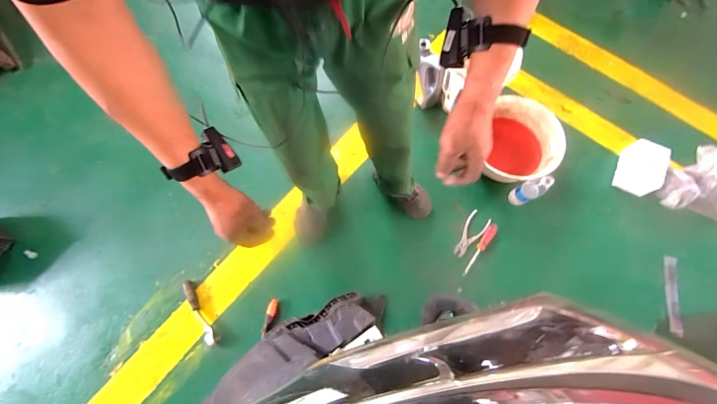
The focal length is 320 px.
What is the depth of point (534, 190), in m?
1.09
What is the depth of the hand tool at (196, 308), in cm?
106.6
